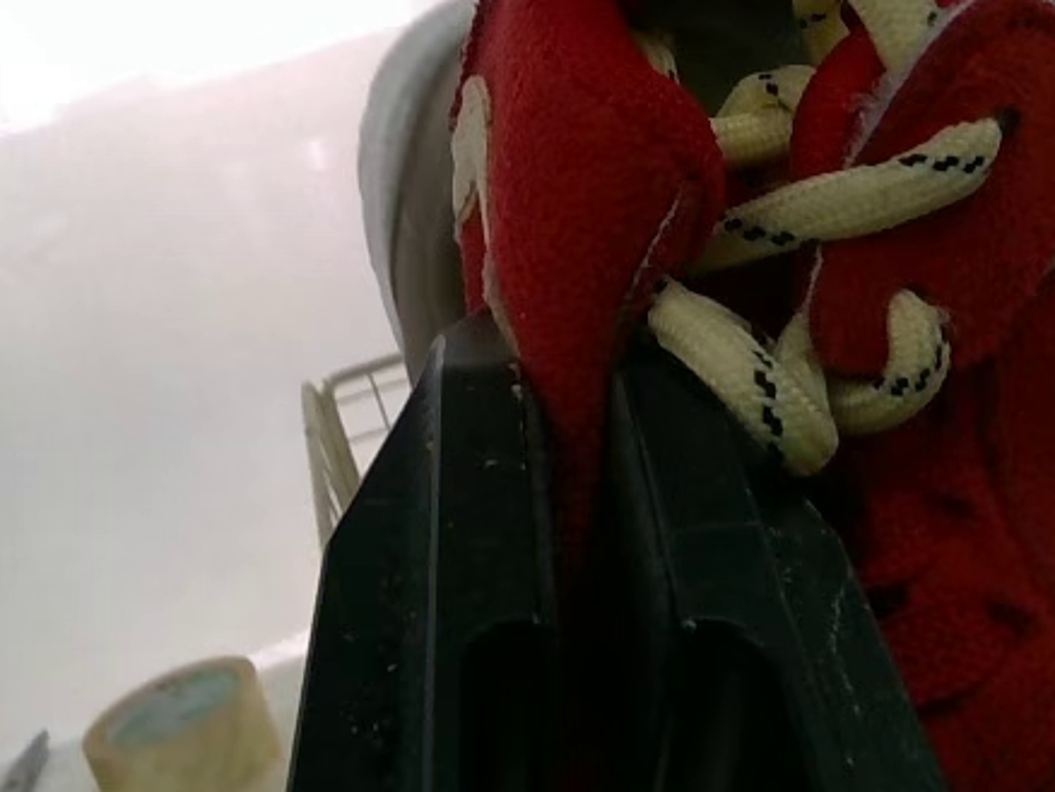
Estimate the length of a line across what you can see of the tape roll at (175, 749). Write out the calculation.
Physical size: about 10.0 cm
Endpoints: (97, 784), (266, 709)
Size in pixels = sqrt((266 - 97)^2 + (784 - 709)^2) = 185 px
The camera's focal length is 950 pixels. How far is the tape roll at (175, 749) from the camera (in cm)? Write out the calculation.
Distance = focal length * physical size / size in pixels = 950 * 10.0 / 185 = 51.4 cm
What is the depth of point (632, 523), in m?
0.066
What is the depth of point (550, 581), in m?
0.060
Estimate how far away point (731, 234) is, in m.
0.082
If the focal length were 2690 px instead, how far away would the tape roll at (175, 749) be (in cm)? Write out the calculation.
Distance = focal length * physical size / size in pixels = 2690 * 10.0 / 185 = 145.4 cm
